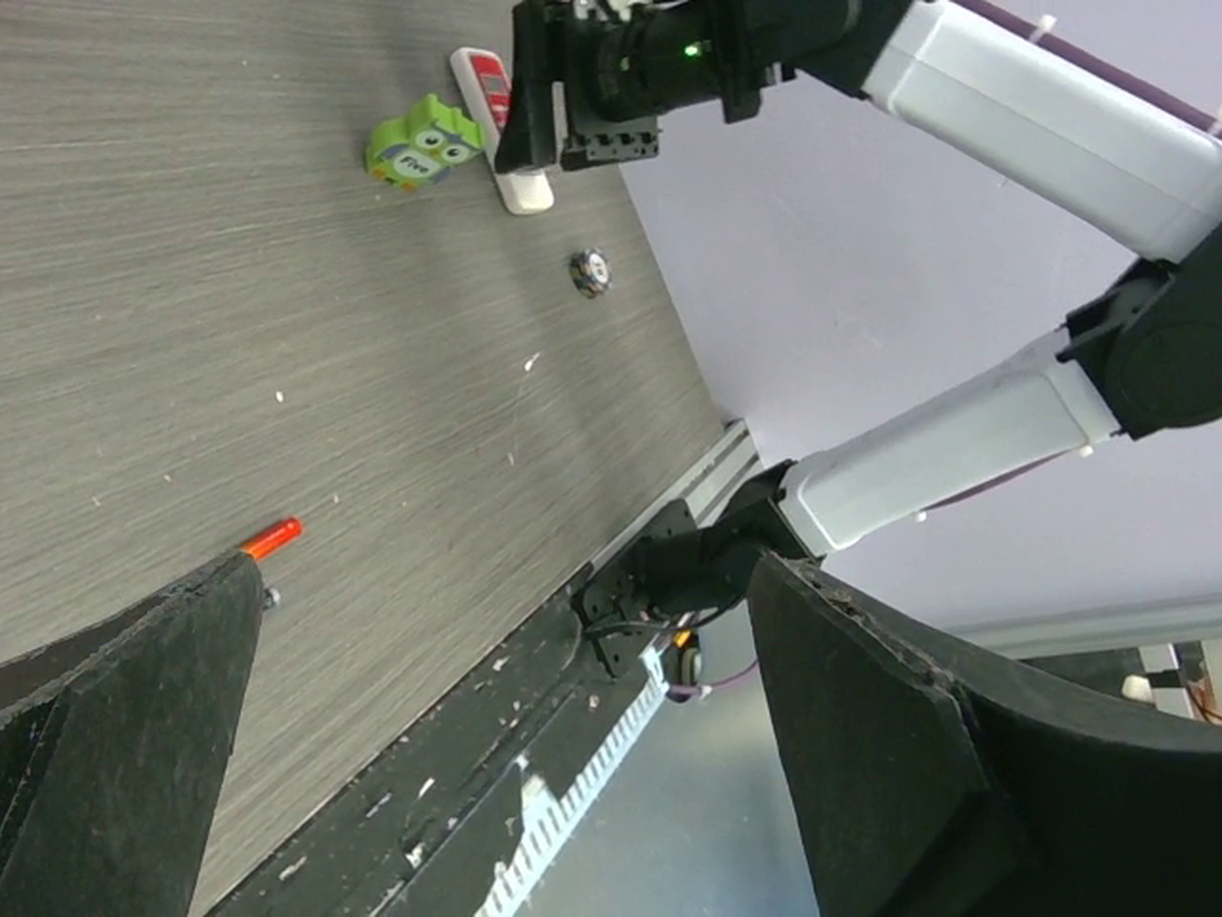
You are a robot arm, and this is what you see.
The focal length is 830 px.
<question>Of the green toy at 424,142 and the white remote at 482,71, which has the smaller depth?</question>
<answer>green toy</answer>
<question>How much jaw opening does the green toy at 424,142 require? I need it in cm.</question>
<answer>5</answer>
